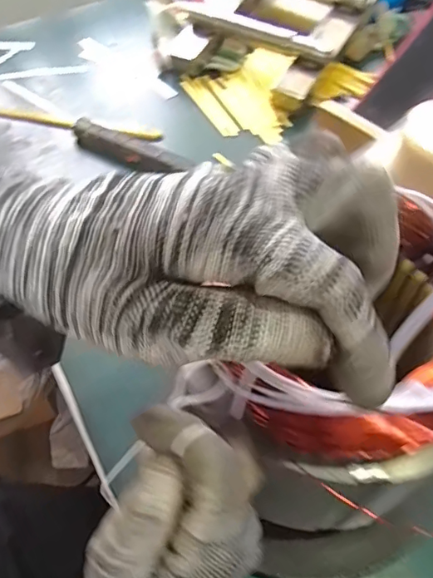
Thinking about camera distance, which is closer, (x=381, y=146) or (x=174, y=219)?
(x=174, y=219)

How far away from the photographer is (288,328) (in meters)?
0.145

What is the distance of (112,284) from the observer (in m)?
0.147

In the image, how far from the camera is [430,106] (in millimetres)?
383

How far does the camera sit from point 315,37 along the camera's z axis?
0.594 metres

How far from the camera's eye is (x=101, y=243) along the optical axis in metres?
0.149

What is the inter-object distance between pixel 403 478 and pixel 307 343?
108 millimetres

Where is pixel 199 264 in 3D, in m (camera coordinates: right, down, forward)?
(-0.005, -0.006, 0.147)

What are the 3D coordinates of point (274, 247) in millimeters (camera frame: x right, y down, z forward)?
(15, -11, 141)

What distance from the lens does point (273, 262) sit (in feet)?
0.457

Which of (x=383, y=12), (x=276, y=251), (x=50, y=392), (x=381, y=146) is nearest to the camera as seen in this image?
(x=276, y=251)

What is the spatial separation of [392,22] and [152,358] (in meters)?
0.645

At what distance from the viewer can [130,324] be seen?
14.7 cm

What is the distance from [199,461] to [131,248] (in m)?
0.083

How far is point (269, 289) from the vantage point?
142 millimetres

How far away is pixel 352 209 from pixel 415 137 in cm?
25.8

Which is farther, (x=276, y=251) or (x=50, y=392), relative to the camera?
(x=50, y=392)

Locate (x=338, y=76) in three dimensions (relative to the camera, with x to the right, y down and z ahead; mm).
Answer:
(139, -245, 617)

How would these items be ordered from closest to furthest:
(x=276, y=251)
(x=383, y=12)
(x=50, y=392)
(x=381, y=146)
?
1. (x=276, y=251)
2. (x=381, y=146)
3. (x=383, y=12)
4. (x=50, y=392)

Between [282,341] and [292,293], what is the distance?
0.046 ft

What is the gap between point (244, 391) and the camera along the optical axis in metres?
0.209

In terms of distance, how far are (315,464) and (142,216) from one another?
13.4 centimetres

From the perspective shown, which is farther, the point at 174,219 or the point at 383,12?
the point at 383,12
